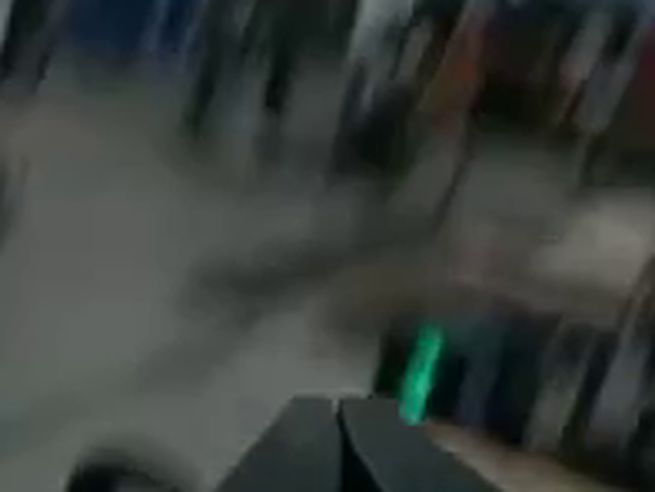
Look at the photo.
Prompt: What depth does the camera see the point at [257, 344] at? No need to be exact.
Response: about 11 feet

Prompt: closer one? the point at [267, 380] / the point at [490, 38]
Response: the point at [267, 380]

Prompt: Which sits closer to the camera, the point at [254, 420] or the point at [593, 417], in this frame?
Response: the point at [593, 417]

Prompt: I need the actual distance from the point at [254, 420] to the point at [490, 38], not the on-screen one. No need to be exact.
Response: about 9 feet

